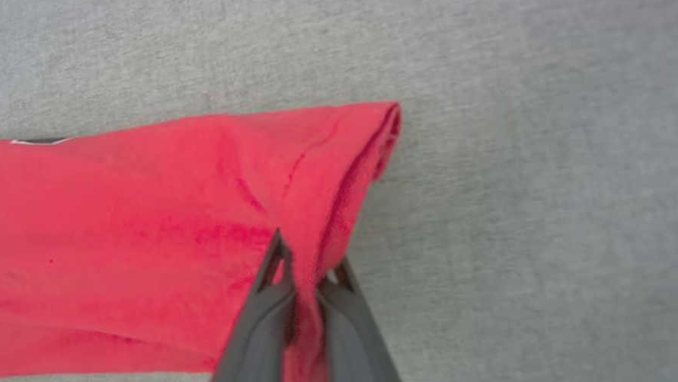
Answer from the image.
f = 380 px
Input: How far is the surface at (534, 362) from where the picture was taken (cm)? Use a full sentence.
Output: The surface at (534, 362) appears at a camera distance of 15.1cm.
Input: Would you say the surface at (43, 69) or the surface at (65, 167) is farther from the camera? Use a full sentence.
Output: Of the surface at (43, 69) and the surface at (65, 167), the one farther from the camera is the surface at (43, 69).
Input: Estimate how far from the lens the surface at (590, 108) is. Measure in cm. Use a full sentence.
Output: The camera sees the surface at (590, 108) at a depth of 15.1cm.
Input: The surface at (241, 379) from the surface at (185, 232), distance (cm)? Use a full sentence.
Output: The actual distance between the surface at (241, 379) and the surface at (185, 232) is close to 11.7cm.
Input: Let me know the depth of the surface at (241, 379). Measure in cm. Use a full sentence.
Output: From where the picture was taken, the surface at (241, 379) is about 5.9cm away.
